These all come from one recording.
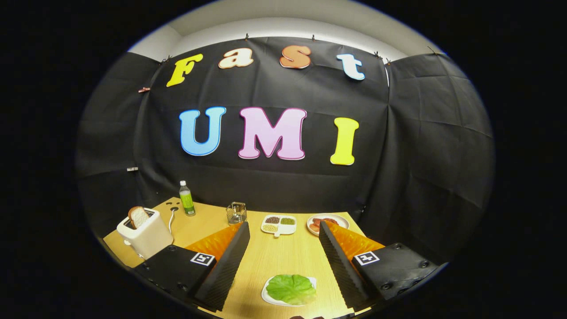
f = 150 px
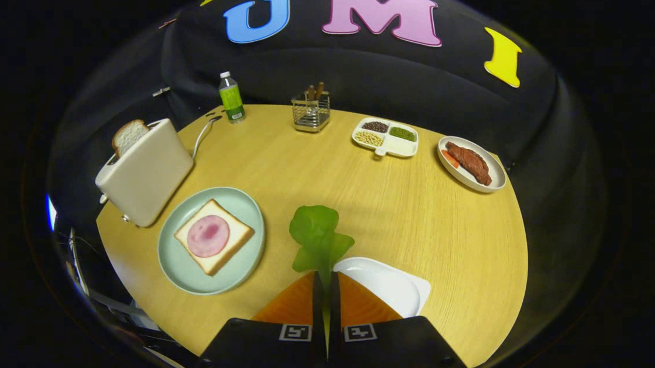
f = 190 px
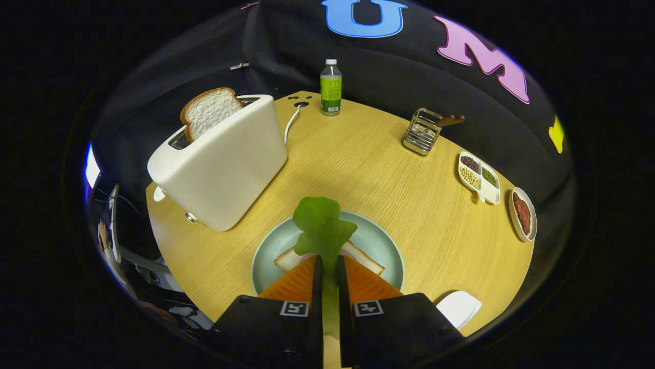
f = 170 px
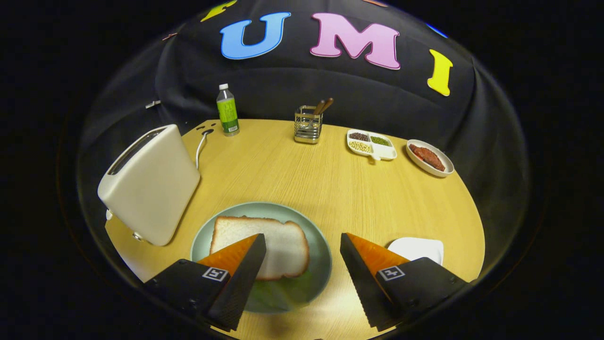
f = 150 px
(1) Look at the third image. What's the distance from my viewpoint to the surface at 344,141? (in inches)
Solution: The camera is 15.8in from the surface at 344,141.
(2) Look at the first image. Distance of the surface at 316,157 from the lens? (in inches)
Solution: Looks like 31.1in.
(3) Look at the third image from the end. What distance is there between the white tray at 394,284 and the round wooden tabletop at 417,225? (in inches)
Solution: approx 4.5in
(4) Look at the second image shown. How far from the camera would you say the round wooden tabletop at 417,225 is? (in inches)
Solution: I'd estimate 10.6in.
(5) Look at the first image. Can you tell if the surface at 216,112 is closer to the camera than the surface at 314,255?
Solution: no
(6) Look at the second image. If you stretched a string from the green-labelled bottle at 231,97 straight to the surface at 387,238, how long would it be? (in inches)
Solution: It's about 24.1in.
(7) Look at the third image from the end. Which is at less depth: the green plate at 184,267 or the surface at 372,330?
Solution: The surface at 372,330 is nearer the lens.
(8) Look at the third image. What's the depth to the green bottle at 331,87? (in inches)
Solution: 15.0in.
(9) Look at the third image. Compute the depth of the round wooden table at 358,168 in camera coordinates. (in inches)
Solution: Approximately 13.3in.
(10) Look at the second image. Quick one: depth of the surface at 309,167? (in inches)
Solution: Depth: 15.1in.
